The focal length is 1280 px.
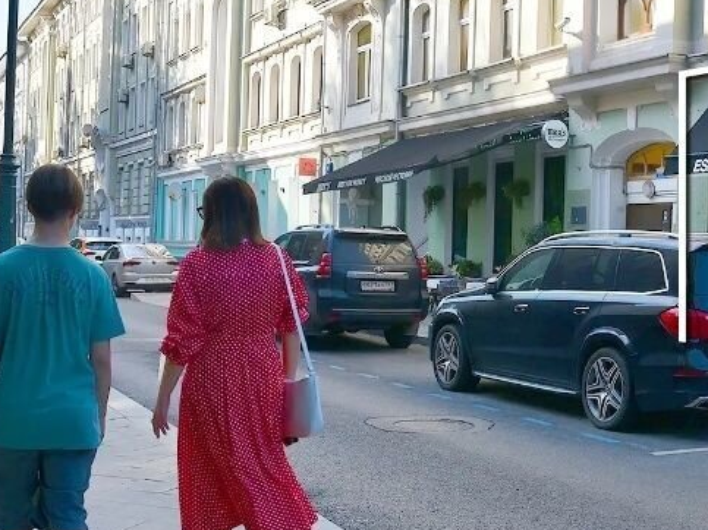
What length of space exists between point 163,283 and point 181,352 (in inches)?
1239

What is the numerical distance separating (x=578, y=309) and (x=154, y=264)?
1018 inches

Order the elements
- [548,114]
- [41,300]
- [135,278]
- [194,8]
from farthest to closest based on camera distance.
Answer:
[194,8]
[135,278]
[548,114]
[41,300]

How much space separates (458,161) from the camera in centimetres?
2536

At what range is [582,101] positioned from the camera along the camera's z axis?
21275 millimetres

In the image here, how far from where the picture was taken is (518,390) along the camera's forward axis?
544 inches

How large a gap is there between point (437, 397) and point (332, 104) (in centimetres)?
2053

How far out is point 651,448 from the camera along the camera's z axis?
10.1 metres

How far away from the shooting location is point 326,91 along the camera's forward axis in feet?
110

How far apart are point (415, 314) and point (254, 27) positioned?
78.1 ft

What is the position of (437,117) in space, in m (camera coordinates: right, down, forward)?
(1.76, -3.11, 26.99)

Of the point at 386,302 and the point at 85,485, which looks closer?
the point at 85,485

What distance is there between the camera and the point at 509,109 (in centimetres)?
2414

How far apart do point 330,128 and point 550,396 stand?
813 inches

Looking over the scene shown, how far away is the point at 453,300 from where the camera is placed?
541 inches

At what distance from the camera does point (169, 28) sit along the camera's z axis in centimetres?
5103

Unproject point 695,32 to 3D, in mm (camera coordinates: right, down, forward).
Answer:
(5116, -3484, 18749)

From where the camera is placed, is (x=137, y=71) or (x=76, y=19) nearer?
(x=137, y=71)

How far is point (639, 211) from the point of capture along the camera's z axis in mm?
20960

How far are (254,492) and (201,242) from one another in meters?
1.09

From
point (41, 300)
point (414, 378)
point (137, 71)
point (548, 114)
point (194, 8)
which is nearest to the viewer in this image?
point (41, 300)

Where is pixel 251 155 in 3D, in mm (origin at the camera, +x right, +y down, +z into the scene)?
(-3164, -3403, 40310)

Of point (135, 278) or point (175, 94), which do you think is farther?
point (175, 94)
